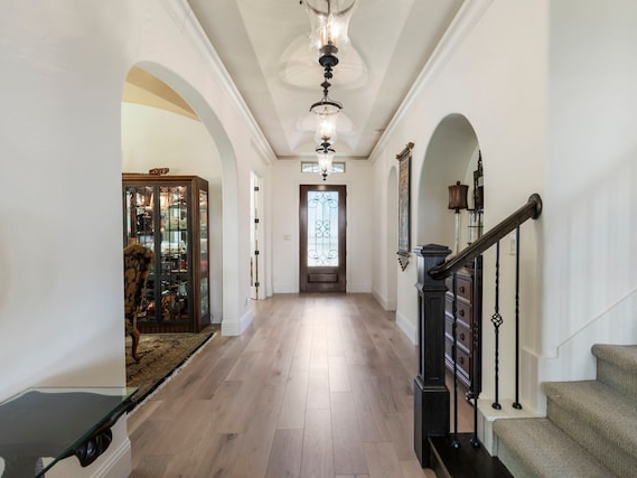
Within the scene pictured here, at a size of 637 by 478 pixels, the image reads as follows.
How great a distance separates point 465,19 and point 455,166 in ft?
4.77

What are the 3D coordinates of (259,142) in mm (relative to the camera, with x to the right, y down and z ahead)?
(-991, -1618, 5424)

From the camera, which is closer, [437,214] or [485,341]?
[485,341]

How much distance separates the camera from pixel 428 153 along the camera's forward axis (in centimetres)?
333

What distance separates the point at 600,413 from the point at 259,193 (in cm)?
564

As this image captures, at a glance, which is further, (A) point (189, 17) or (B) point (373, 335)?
(B) point (373, 335)

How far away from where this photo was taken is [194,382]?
9.24ft

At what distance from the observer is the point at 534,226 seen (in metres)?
1.66

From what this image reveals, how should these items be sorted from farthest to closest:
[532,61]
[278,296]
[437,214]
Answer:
[278,296]
[437,214]
[532,61]

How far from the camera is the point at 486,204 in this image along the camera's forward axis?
7.16 ft

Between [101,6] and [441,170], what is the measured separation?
3067 millimetres

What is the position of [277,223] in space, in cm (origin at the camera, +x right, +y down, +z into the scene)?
(-89, -34, 696)

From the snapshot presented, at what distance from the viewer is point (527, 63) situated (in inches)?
66.9

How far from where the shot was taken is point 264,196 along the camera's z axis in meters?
6.38

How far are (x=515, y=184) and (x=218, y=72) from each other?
112 inches

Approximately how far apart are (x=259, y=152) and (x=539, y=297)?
4994 mm

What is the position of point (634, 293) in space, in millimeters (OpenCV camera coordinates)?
(1618, 281, 1600)

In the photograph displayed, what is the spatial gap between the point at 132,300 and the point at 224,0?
8.87 feet

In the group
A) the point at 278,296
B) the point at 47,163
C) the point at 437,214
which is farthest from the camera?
the point at 278,296

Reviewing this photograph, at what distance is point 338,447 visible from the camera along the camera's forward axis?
1.91 meters

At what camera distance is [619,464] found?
48.4 inches

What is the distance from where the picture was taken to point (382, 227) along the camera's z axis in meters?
5.70

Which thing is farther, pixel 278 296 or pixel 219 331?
pixel 278 296
